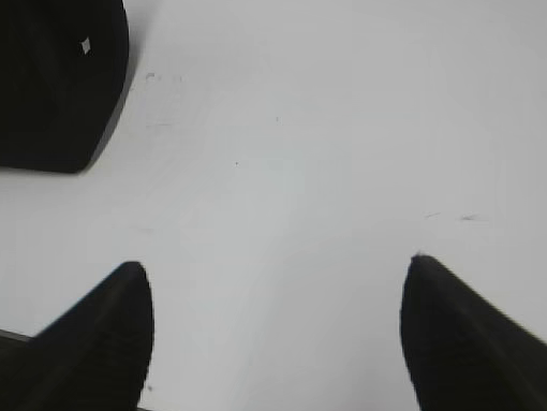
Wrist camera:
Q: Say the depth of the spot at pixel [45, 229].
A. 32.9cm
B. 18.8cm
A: A.
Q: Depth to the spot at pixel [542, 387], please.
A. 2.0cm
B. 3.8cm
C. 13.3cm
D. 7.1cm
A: D.
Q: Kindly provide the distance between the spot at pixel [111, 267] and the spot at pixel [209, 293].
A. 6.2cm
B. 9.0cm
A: A.
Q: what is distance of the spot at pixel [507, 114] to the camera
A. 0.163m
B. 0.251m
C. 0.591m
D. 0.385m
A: D.
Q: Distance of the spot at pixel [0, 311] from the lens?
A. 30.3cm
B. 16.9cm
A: A.
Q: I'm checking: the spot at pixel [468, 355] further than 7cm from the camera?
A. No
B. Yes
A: B.
